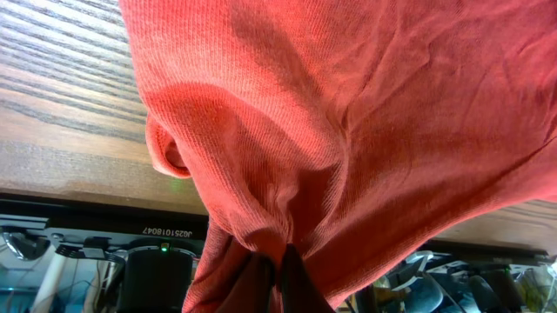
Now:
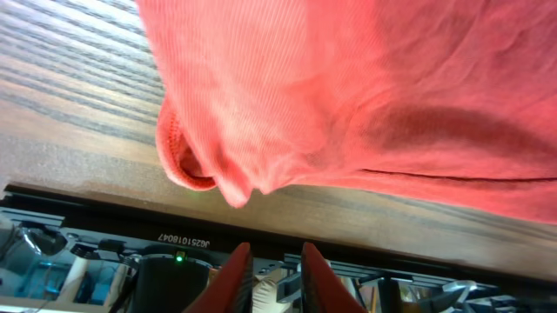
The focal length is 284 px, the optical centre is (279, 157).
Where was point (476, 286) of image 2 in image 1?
[433, 255]
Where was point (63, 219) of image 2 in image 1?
[46, 221]
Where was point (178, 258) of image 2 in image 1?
[163, 249]
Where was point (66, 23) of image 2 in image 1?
[61, 35]
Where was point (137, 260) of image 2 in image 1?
[123, 256]
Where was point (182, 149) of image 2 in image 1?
[167, 142]
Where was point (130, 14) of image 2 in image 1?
[119, 26]
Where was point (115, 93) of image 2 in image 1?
[102, 94]
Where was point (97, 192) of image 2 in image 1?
[80, 192]
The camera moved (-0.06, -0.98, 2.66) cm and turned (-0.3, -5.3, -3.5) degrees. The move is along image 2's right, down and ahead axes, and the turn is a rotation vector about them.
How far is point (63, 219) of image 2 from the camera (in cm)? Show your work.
Same point in image 1: (46, 221)
Lens distortion: small
Without the rotation = (46, 221) rotated by (0.3, 5.3, 3.5) degrees = (84, 203)
Disparity in x = 84 − 63 = 21 px
Pixels from centre = 84 − 279 = -195 px
Depth = (focal length × move right − pixels from centre × move ahead) / disparity = (284 × (-0.06) − (-195) × 2.66) / 21 = (-17.04 − (-518.7)) / 21 = 501.66 / 21 = 23.9 cm
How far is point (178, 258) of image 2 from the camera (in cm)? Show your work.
Same point in image 1: (163, 249)
Lens distortion: small
Without the rotation = (163, 249) rotated by (0.3, 5.3, 3.5) degrees = (188, 238)
Disparity in y = 238 − 258 = -20 px
Pixels from centre = 238 − 157 = 81 px
Depth = (focal length × move down − pixels from centre × move ahead) / disparity = (284 × (-0.98) − 81 × 2.66) / (-20) = (-278.32 − 215.46) / (-20) = -493.78 / (-20) = 24.7 cm
